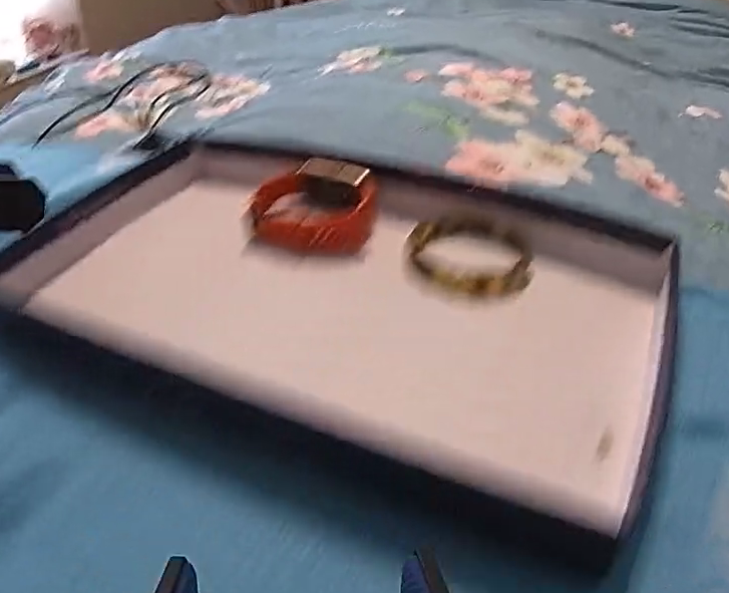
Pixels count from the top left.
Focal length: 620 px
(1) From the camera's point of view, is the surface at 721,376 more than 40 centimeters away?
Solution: No.
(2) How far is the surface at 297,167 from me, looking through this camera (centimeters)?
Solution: 36.4 centimeters.
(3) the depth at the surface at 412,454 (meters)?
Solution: 0.168 meters.
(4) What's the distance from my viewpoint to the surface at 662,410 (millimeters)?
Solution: 186 millimeters.
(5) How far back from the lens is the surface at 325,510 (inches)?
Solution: 7.3 inches.
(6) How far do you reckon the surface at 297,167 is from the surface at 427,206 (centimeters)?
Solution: 8.4 centimeters.
